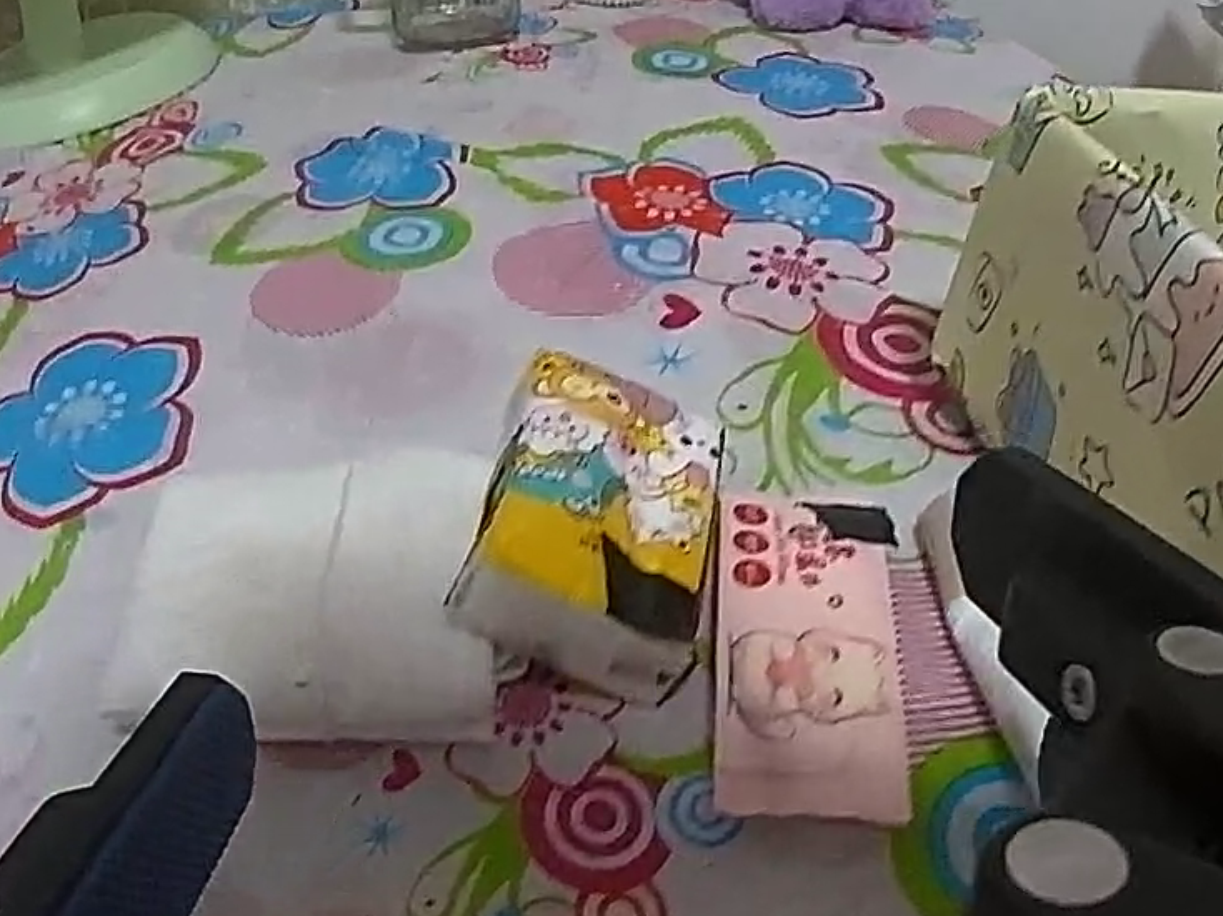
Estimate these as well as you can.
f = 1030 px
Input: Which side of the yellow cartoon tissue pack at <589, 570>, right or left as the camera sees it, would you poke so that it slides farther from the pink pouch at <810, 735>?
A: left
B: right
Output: B
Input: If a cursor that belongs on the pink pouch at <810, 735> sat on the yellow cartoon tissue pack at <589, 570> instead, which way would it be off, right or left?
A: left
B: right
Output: A
